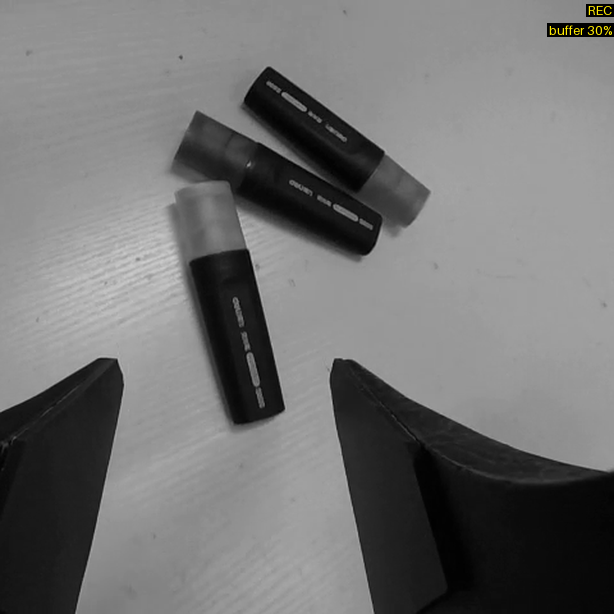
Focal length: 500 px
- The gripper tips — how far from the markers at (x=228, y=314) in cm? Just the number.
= 6.3
